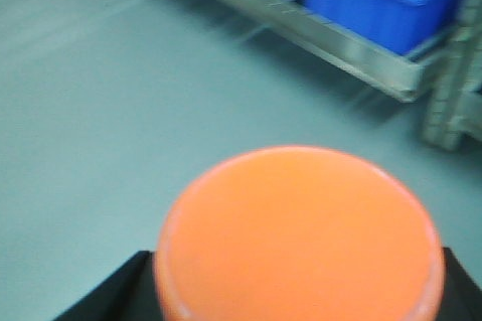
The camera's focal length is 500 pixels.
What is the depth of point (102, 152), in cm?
148.0
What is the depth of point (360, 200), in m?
0.098
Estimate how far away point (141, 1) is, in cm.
206.7
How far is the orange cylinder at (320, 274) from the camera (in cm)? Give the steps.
Physical size ≈ 4.9 cm
Endpoints: (154, 274), (444, 274)
Size in pixels = 444 − 154 = 290 px
Distance from the camera = focal length × physical size ÷ size in pixels = 500 × 4.9 ÷ 290 = 8.4 cm
